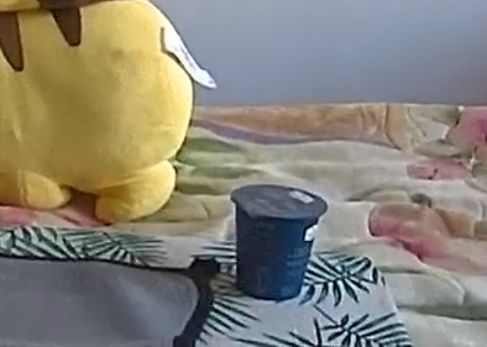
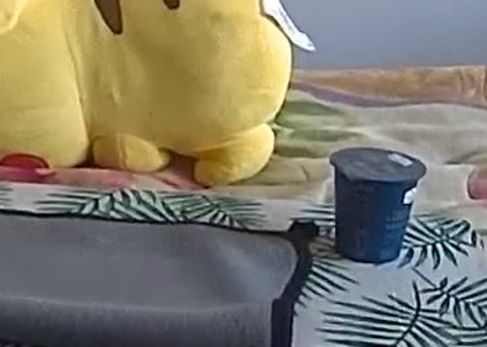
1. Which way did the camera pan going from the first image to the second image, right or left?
left
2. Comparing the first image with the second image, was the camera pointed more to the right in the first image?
yes
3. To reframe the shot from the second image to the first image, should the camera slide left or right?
right
